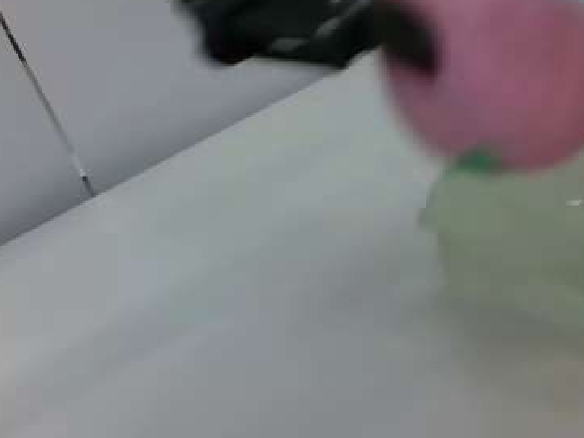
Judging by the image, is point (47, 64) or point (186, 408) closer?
point (186, 408)

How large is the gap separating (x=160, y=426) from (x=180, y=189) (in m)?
0.318

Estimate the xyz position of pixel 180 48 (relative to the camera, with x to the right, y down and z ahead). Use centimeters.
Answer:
(-10.0, -15.3, 86.3)

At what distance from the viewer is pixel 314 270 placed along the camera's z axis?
0.587 m

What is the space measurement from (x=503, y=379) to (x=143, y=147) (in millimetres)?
521

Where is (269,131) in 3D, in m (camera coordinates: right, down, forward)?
(-0.019, -0.076, 0.838)

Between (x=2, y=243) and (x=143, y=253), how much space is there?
0.688ft

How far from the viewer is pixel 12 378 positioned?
61.1 centimetres

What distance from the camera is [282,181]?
73.0cm

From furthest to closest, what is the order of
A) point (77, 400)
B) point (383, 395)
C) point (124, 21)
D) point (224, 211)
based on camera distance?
point (124, 21) > point (224, 211) > point (77, 400) > point (383, 395)

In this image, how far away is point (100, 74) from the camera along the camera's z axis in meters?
0.846

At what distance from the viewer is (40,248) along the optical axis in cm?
78.7

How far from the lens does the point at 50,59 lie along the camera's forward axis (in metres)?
0.825

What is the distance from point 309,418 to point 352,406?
22 millimetres

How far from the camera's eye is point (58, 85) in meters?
0.836

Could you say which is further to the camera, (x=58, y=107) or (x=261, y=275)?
(x=58, y=107)

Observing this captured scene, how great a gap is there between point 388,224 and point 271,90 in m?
0.337

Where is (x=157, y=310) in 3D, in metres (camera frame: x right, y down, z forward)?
(-0.085, 0.058, 0.616)

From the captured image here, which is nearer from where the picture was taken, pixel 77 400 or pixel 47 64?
pixel 77 400

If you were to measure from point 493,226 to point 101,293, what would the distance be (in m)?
0.297

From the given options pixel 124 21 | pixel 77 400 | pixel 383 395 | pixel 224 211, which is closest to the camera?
pixel 383 395

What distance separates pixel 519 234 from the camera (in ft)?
1.648

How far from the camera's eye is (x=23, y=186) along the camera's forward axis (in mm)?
848
